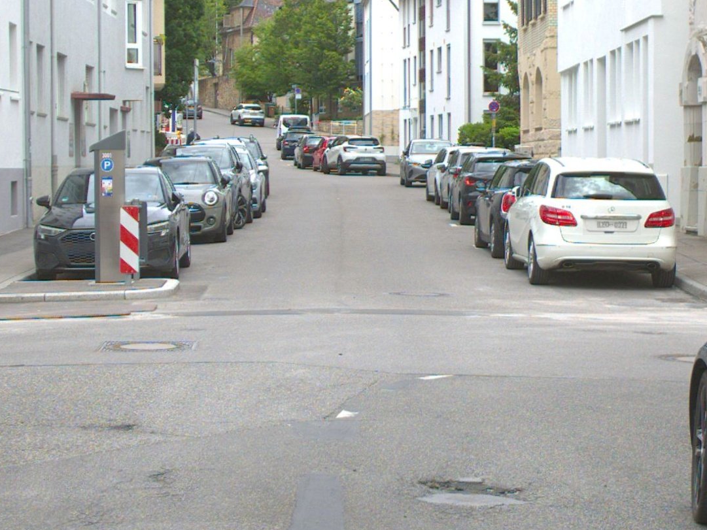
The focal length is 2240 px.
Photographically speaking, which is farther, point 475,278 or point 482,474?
point 475,278

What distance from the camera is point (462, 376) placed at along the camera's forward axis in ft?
54.8

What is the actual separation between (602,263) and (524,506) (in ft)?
53.3

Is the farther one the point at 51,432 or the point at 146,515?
the point at 51,432

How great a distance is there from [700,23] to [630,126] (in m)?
6.97

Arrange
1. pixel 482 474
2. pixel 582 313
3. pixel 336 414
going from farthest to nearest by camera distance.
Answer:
1. pixel 582 313
2. pixel 336 414
3. pixel 482 474

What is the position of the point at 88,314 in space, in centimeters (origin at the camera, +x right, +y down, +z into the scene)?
(-261, 49, 2204)

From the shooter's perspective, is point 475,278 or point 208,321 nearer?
point 208,321

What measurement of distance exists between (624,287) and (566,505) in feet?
55.7

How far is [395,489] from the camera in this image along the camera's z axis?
10.8 meters

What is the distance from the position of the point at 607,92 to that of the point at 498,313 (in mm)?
30317

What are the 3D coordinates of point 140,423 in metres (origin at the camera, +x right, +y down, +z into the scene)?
(-1.31, 0.96, 13.76)

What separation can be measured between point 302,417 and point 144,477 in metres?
2.64

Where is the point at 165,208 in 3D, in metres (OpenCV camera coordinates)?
(-2.13, -0.63, 25.39)

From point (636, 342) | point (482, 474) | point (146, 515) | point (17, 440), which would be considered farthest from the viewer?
point (636, 342)

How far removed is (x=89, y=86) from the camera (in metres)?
47.6

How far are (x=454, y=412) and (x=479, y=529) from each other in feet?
14.9

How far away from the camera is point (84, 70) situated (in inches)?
1857

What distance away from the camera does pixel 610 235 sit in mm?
26860

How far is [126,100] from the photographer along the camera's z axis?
2153 inches

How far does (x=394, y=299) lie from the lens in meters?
24.4

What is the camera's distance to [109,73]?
2054 inches

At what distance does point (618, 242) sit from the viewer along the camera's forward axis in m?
26.8
